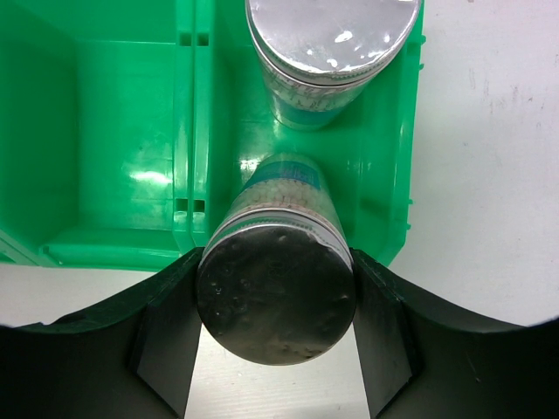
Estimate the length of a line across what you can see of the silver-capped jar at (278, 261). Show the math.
Real span ≈ 5.4 cm
Endpoints: (197, 290), (344, 239)
Apparent span = √((344 - 197)² + (290 - 239)²) = 156 px
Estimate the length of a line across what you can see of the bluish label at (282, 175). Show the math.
Real span ≈ 3.5 cm
Endpoints: (252, 175), (318, 175)
Apparent span = 318 - 252 = 66 px
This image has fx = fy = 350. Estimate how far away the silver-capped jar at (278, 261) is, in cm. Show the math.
Depth = focal length · real span / apparent span = 350 · 5.4 / 156 = 12.1 cm
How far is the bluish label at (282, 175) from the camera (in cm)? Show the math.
Depth = focal length · real span / apparent span = 350 · 3.5 / 66 = 18.6 cm
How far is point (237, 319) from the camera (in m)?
0.118
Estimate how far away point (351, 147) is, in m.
0.259
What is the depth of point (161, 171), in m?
0.265
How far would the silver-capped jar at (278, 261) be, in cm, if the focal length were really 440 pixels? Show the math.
Depth = focal length · real span / apparent span = 440 · 5.4 / 156 = 15.2 cm
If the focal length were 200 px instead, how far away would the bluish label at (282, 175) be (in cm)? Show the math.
Depth = focal length · real span / apparent span = 200 · 3.5 / 66 = 10.6 cm
